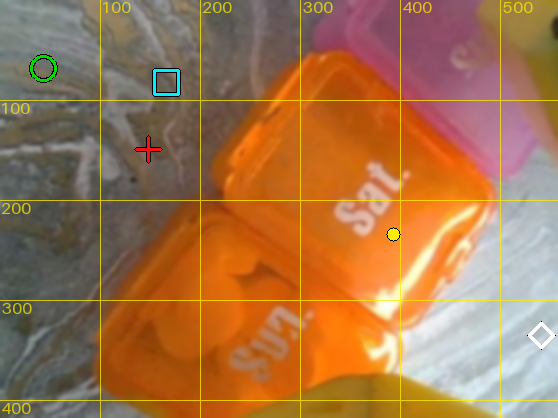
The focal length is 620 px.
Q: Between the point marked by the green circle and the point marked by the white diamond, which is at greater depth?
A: point marked by the white diamond
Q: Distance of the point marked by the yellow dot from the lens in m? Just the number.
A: 0.093
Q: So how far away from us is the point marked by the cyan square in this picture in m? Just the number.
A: 0.105
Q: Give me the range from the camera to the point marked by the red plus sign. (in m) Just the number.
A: 0.106
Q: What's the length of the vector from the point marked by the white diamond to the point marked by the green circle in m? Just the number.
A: 0.112
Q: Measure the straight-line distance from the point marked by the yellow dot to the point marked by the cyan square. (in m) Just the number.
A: 0.045
